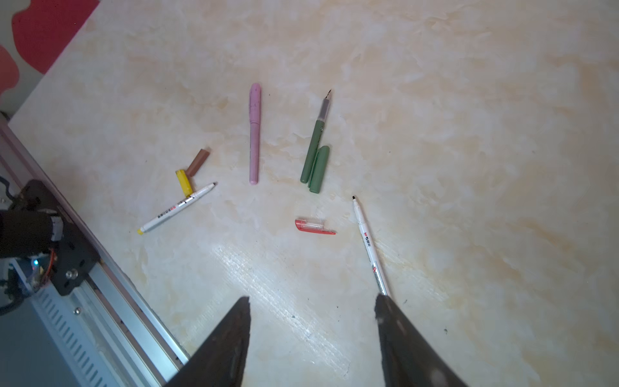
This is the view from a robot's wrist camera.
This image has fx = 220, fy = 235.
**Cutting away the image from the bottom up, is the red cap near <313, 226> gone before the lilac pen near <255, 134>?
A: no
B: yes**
B

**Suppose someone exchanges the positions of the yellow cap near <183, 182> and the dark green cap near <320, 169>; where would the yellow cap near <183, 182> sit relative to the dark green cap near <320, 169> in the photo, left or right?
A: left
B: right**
B

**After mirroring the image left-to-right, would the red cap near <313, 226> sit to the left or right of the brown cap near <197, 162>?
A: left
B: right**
A

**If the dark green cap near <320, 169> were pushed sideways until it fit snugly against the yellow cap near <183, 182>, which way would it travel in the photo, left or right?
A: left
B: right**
A

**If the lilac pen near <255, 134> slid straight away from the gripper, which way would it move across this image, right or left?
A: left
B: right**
A

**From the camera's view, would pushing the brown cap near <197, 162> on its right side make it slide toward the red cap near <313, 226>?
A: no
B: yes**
A

